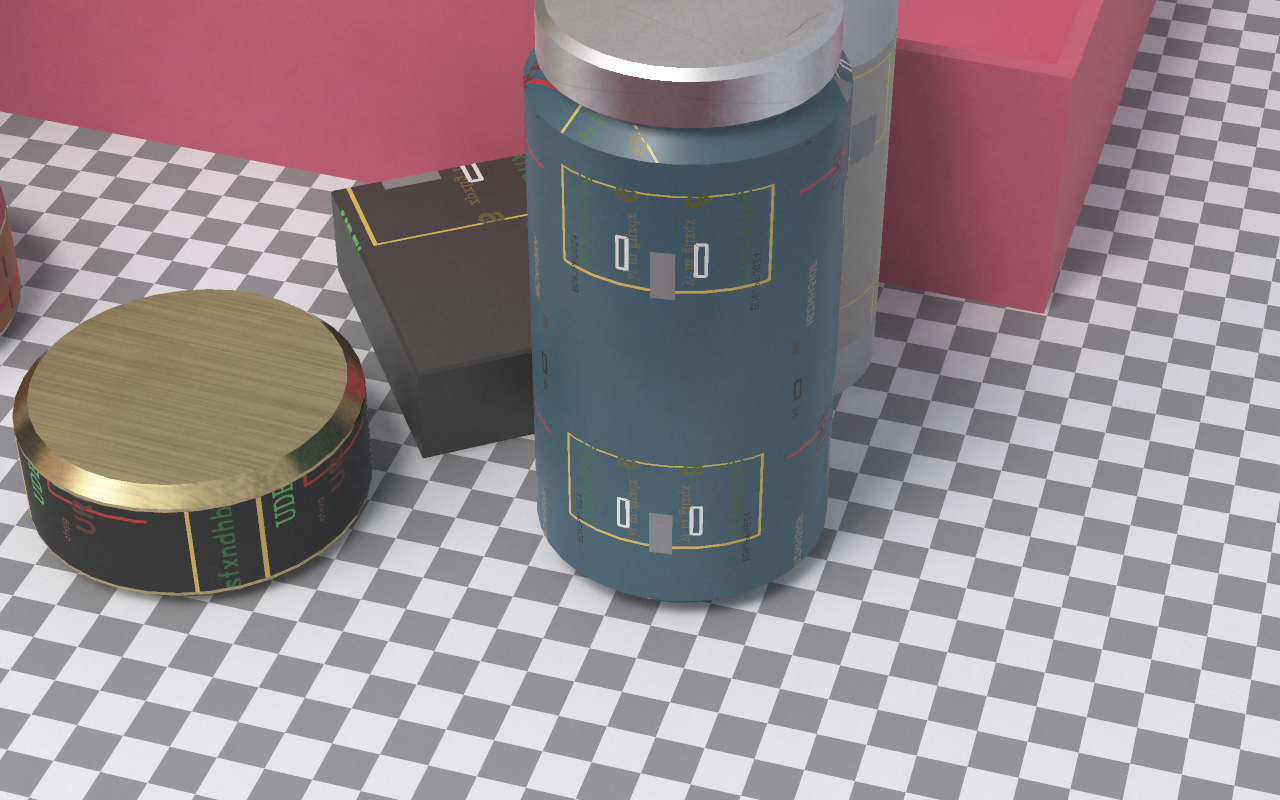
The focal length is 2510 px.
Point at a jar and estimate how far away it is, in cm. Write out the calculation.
Position in the image: (685, 284)
Endpoints: (530, 301), (839, 301)
Span in the image = 839 − 530 = 309 px
Actual span ≈ 6.9 cm
Depth = focal length × actual span / span in the image = 2510 × 6.9 / 309 = 56.0 cm
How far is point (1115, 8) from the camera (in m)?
0.709
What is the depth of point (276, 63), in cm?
72.6
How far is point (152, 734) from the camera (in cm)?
56.6
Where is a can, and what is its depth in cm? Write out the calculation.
Position in the image: (194, 442)
Endpoints: (21, 469), (367, 416)
Span in the image = √((367 − 21)² + (469 − 416)²) = 350 px
Actual span ≈ 8.3 cm
Depth = focal length × actual span / span in the image = 2510 × 8.3 / 350 = 59.5 cm
